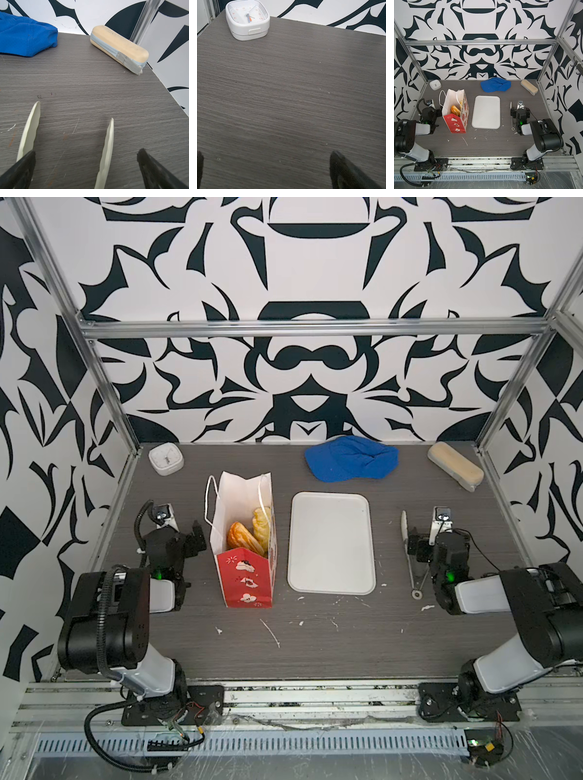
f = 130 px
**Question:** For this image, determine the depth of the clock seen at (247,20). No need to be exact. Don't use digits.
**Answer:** Two hundred sixty-six millimetres

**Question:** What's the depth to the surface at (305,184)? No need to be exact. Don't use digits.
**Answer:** One hundred fifty-four millimetres

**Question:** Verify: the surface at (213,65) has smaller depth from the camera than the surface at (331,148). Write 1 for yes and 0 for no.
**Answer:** 0

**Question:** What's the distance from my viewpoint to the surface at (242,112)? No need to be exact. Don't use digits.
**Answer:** One hundred eighty-two millimetres

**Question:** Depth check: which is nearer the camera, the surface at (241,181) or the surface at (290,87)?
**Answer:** The surface at (241,181)

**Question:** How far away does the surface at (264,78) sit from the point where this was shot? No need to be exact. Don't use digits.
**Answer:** Two hundred twenty-eight millimetres

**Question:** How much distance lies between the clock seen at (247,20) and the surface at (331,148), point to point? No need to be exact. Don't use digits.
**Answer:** Two hundred seventy-three millimetres

